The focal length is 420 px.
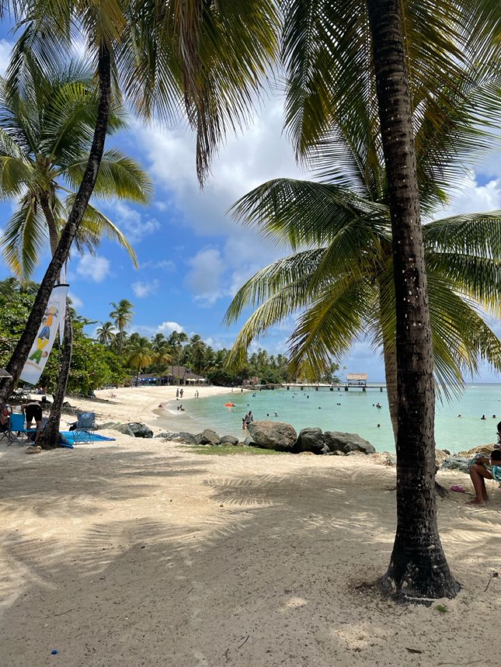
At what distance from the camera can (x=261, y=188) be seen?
276 inches

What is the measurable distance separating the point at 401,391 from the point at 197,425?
82.5ft

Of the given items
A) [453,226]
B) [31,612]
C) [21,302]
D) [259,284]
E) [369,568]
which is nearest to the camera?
[31,612]

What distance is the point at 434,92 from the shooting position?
497cm

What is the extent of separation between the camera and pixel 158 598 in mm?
3070

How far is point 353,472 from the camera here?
8727mm

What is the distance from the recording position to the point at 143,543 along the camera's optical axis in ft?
13.8

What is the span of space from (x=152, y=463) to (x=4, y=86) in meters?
8.66

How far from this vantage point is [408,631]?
8.38 feet

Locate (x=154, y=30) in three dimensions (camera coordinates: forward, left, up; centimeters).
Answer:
(548, 125, 396)

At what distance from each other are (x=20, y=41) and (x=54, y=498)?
8163mm

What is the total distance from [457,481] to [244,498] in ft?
13.7

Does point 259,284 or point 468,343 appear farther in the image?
point 259,284

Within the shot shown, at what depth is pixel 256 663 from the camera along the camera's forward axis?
7.63ft

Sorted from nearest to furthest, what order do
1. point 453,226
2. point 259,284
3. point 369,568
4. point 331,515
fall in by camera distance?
point 369,568, point 331,515, point 453,226, point 259,284

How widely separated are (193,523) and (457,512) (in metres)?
3.50

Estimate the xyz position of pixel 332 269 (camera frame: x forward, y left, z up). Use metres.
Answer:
(6.22, -1.22, 0.95)

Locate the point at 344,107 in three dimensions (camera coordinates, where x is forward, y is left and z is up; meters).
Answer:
(5.66, -1.27, 3.05)

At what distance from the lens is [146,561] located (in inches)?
147

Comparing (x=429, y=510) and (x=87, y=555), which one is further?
(x=87, y=555)

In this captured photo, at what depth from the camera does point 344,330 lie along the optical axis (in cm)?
741

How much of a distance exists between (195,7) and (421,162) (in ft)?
14.3

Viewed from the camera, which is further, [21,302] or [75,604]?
[21,302]
